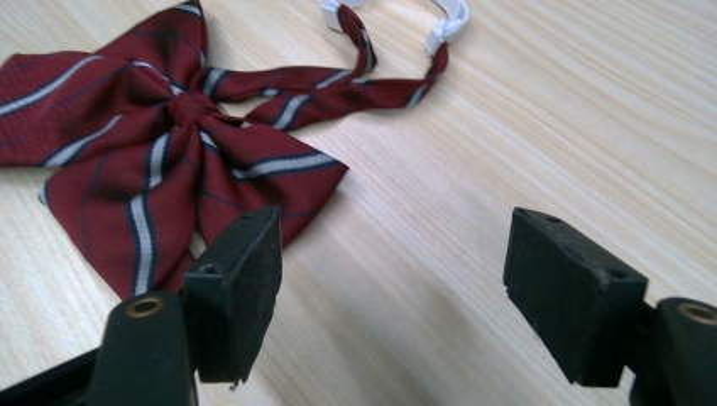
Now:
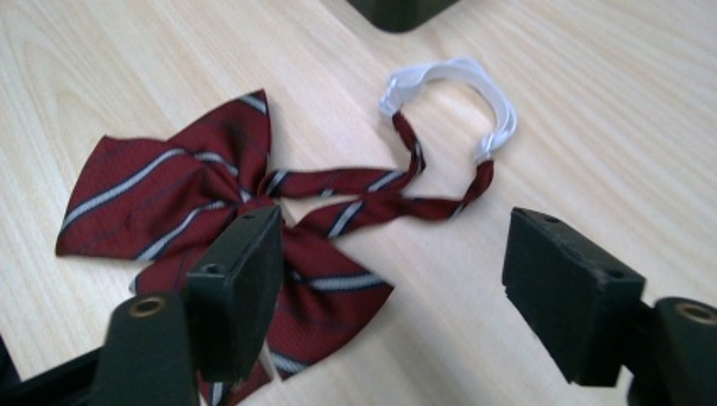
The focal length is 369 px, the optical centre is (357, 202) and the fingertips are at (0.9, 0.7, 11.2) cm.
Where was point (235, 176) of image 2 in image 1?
[166, 77]
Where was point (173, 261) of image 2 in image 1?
[90, 163]
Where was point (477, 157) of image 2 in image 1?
[430, 47]
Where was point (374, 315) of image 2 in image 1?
[328, 198]
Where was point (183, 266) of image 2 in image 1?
[103, 169]
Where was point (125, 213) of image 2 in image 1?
[35, 119]
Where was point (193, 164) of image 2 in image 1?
[116, 64]
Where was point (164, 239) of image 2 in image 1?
[82, 142]
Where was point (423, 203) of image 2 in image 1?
[375, 88]
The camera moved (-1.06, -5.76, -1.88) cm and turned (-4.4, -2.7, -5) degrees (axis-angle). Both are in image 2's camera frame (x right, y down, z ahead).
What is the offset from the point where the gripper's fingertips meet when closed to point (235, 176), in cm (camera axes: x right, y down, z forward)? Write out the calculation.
In image 1: (166, 77)
Lens distortion: small
Corrected for the turn = (166, 77) rotated by (4.4, 2.7, 5) degrees = (195, 32)
Shift in y = 32 - 176 = -144 px
Pixels from centre = 32 - 202 = -170 px
Depth = (focal length · move down - pixels from centre · move ahead) / shift = (369 · (-5.76) - (-170) · (-1.88)) / (-144) = (-2125.44 - 319.6) / (-144) = -2445.04 / (-144) = 17.0 cm
Right of the camera = (x - centre x) · depth / focal length = (235 - 357) · 17.0 / 369 = -5.6 cm
Down from the camera = (y - centre y) · depth / focal length = (176 - 202) · 17.0 / 369 = -1.2 cm
From the fingertips = (right, down, depth) - fingertips = (-5.6, -1.2, 17.0) - (0.9, 0.7, 11.2) = (-6.5, -1.9, 5.8) cm
Between the fingers? no
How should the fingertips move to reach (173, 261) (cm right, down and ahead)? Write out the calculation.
In image 1: (90, 163)
Lens distortion: small
Corrected for the turn = (90, 163) rotated by (4.4, 2.7, 5) degrees = (118, 114)
Shift in y = 114 - 261 = -147 px
Pixels from centre = 114 - 202 = -88 px
Depth = (focal length · move down - pixels from centre · move ahead) / shift = (369 · (-5.76) - (-88) · (-1.88)) / (-147) = (-2125.44 - 165.44) / (-147) = -2290.88 / (-147) = 15.6 cm
Right of the camera = (x - centre x) · depth / focal length = (173 - 357) · 15.6 / 369 = -7.8 cm
Down from the camera = (y - centre y) · depth / focal length = (261 - 202) · 15.6 / 369 = 2.5 cm
From the fingertips = (right, down, depth) - fingertips = (-7.8, 2.5, 15.6) - (0.9, 0.7, 11.2) = (-8.7, 1.8, 4.4) cm
Between the fingers? no
